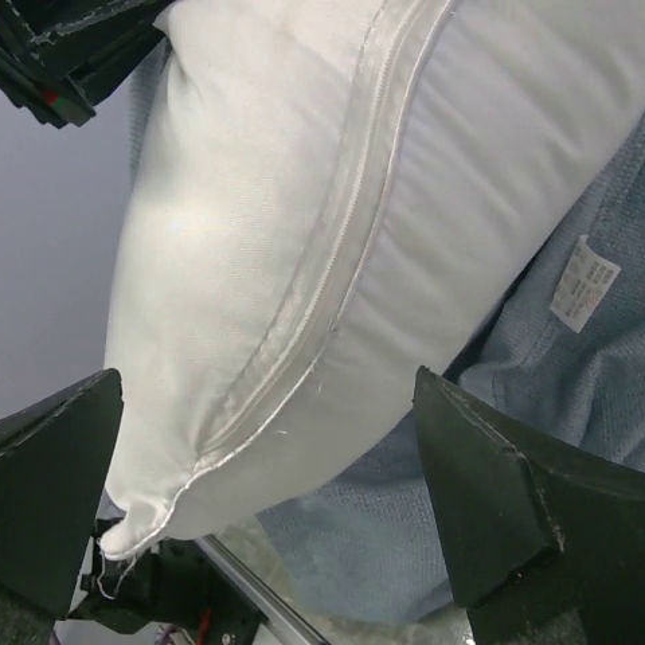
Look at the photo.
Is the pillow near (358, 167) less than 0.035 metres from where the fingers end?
No
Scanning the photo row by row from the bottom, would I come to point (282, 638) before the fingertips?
Yes
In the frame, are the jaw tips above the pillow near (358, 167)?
No
